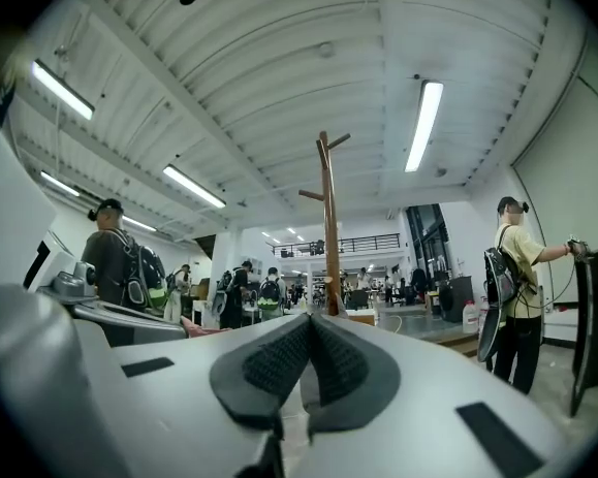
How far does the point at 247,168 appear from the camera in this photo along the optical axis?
2.285m

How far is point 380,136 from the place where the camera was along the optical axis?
176.9 cm

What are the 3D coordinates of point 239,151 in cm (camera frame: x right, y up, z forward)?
(-89.5, 128.7, 206.5)

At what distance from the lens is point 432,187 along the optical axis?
8.647 ft

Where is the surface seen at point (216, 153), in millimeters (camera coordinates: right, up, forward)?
(-1294, 1319, 2112)

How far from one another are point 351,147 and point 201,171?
8.425 ft

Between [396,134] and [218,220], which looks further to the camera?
[218,220]

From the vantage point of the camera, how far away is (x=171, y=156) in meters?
2.049

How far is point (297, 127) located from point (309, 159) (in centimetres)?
59.5

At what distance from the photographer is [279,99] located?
1408 millimetres

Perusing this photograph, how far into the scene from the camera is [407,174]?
95.09 inches

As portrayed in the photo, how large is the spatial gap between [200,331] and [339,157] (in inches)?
108.11

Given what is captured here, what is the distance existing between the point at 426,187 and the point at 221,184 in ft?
13.906

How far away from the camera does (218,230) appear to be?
448.5cm

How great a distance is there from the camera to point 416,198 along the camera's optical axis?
2794mm

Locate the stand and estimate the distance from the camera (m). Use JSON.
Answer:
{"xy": [329, 230], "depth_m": 0.412}

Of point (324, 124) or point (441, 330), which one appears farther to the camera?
point (441, 330)
